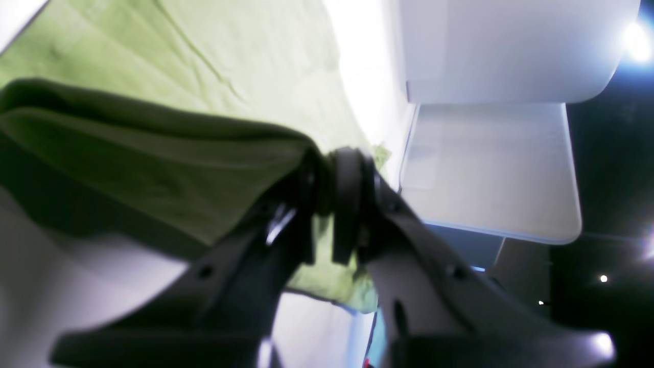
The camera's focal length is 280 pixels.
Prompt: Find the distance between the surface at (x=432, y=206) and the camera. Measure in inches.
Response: 27.0 in

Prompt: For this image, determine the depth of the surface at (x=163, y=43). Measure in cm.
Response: 16.1 cm

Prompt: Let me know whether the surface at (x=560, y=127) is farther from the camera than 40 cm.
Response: yes

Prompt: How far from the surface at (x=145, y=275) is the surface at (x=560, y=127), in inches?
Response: 33.6 in

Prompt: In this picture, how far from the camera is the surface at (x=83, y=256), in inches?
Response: 5.3 in

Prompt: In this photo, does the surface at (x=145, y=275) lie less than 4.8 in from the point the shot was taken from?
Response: no

